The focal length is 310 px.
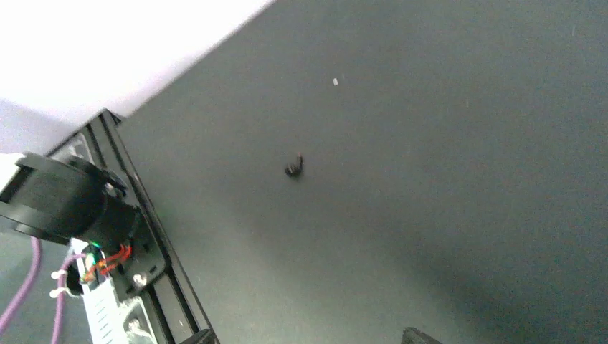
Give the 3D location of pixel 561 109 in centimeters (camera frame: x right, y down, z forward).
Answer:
(26.6, -6.5, 31.3)

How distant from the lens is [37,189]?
0.290m

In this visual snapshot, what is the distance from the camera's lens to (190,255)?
371 millimetres

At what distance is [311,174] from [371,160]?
72 mm

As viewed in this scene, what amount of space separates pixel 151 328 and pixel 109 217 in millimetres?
133

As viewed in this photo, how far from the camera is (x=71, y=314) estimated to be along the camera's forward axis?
38.3cm

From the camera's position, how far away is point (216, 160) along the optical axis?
43.5cm

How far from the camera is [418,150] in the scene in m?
0.342

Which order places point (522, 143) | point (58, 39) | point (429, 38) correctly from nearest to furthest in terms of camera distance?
point (522, 143) < point (429, 38) < point (58, 39)

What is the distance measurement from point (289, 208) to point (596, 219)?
0.919ft

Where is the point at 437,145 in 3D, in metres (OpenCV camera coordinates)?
(0.149, -0.030, 0.338)

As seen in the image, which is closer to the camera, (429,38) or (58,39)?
(429,38)

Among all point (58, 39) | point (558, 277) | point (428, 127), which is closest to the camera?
point (558, 277)

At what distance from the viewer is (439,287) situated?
0.270 meters

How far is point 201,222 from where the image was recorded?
0.390 meters

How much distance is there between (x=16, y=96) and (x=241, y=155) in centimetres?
43.7

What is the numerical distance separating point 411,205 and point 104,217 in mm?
335

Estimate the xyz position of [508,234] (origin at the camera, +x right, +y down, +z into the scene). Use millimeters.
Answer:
(185, 55, 273)

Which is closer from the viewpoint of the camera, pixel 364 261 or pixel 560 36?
pixel 364 261

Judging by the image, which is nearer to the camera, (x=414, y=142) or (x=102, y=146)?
(x=414, y=142)

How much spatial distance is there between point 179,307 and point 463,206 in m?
0.316

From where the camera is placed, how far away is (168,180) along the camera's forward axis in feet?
1.470

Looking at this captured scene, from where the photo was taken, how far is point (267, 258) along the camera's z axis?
0.337m
